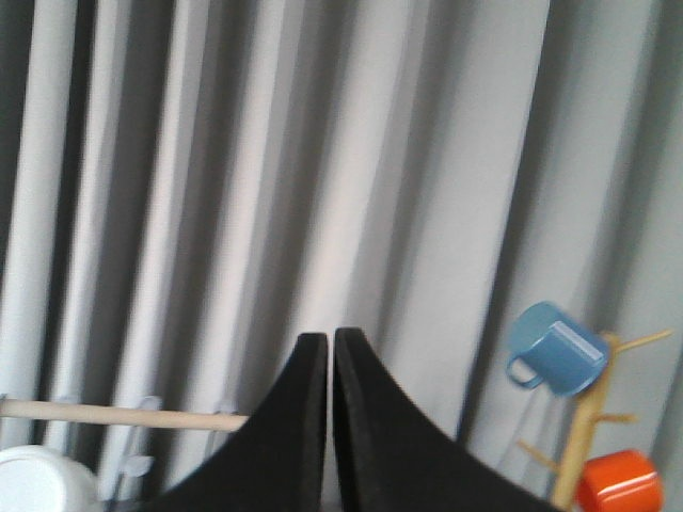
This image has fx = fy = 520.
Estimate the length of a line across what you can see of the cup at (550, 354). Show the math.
Actual size ≈ 11.0 cm
Edge pixels: (512, 328), (590, 383)
Size in the image = √((590 − 512)² + (383 − 328)²) = 95 px
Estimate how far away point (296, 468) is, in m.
0.067
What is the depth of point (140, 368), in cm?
55.3
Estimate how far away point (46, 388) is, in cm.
54.6
